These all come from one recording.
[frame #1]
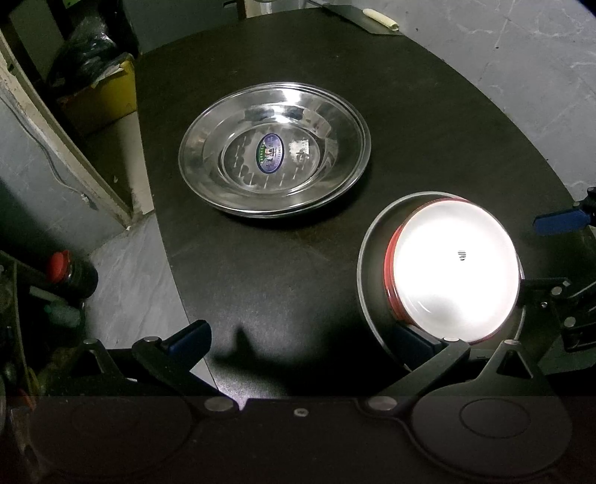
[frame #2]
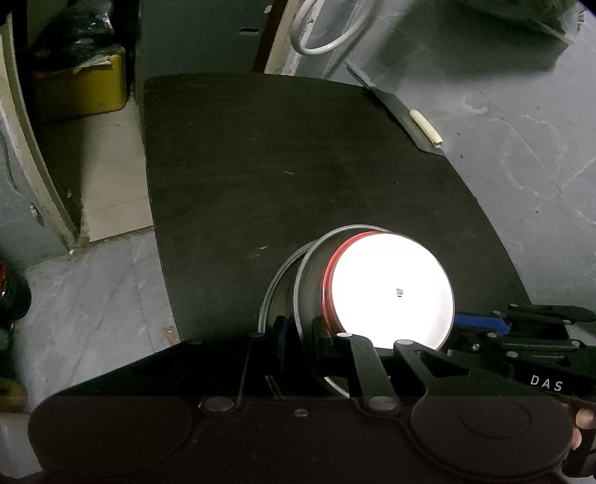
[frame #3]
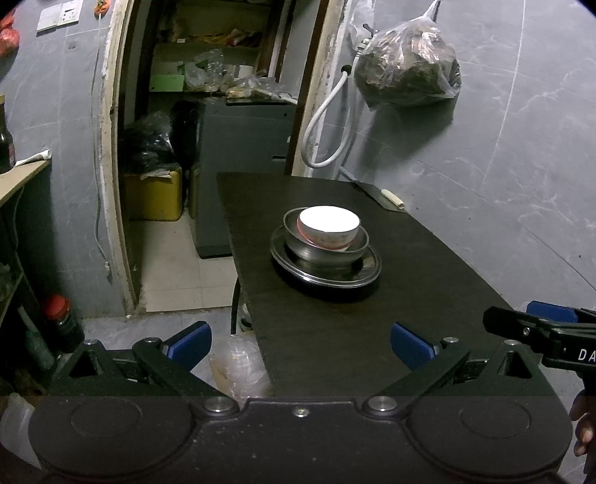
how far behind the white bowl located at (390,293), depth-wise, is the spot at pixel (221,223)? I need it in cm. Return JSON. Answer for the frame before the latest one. {"result_cm": 7.0}
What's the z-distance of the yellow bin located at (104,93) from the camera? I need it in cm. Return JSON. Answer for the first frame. {"result_cm": 105.5}
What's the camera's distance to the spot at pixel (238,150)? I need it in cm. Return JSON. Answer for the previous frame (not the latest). {"result_cm": 27.3}
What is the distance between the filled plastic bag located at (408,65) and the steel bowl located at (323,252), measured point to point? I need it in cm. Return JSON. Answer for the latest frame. {"result_cm": 47.8}
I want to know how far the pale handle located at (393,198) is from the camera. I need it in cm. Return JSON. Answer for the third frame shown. {"result_cm": 73.4}
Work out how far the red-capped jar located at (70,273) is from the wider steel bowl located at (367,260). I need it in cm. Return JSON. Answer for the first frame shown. {"result_cm": 111.7}
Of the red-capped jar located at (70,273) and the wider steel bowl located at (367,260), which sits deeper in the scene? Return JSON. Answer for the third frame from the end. {"result": "red-capped jar"}
